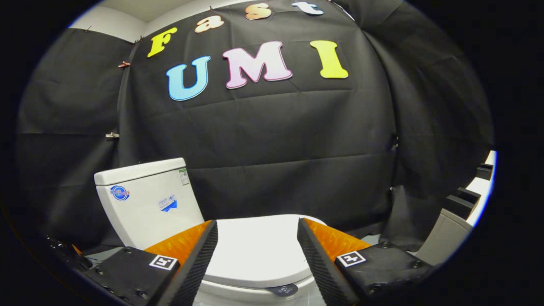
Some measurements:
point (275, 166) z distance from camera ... 33.9 inches
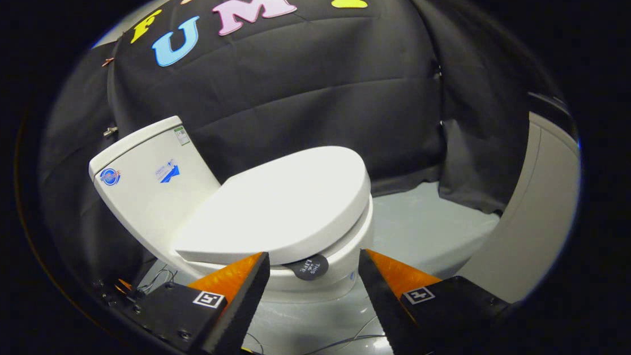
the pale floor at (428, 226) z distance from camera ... 27.3 inches
